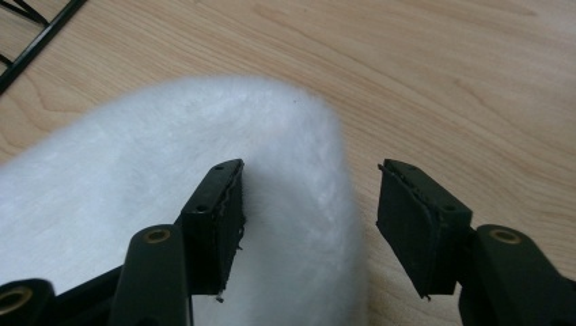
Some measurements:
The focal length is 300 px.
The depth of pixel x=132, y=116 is 15.5 cm.
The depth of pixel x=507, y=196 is 13.2 cm.
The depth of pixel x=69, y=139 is 15.3 cm.
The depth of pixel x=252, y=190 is 12.2 cm.
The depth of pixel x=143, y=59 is 16.6 cm.
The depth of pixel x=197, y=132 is 14.9 cm.
